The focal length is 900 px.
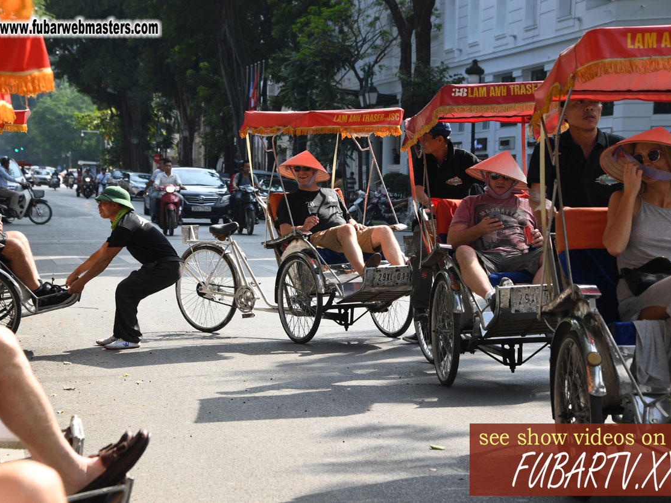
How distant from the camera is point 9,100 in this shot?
845 cm

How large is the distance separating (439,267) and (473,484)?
9.13 ft

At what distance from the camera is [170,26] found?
3876cm

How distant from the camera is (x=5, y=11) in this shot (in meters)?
4.92

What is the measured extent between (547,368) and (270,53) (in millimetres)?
33764

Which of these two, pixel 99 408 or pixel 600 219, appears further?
pixel 99 408

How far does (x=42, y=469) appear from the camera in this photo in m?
2.01

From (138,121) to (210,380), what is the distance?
174 feet

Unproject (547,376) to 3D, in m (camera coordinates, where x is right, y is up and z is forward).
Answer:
(1.65, -0.97, 7.01)

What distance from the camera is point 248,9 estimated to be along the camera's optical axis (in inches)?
1502

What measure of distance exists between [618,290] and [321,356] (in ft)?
11.7

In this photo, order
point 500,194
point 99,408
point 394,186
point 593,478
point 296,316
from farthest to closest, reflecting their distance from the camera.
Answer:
point 394,186, point 296,316, point 500,194, point 99,408, point 593,478

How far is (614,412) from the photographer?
4.02 metres

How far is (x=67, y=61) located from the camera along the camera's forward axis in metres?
53.5

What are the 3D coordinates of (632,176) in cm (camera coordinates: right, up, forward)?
(152, 38, 461)

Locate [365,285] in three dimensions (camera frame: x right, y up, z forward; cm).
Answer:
(26, -29, 786)

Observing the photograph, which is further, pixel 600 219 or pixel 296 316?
pixel 296 316

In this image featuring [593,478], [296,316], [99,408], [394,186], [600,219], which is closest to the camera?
[593,478]

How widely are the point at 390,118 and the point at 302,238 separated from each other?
1701 millimetres

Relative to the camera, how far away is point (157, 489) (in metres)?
4.31

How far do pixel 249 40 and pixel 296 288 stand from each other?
1268 inches

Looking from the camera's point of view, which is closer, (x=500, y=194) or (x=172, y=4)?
(x=500, y=194)

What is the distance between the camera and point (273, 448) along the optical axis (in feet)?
16.4
